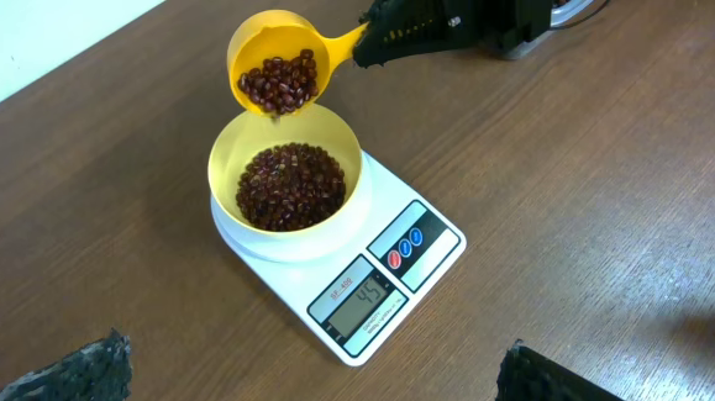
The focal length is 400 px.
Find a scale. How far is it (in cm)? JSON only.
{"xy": [353, 289], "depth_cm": 33.3}
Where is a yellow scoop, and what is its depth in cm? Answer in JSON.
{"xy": [277, 32], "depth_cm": 22.9}
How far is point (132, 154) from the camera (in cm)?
41.8
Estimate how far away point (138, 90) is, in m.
0.455
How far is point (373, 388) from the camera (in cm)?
32.0
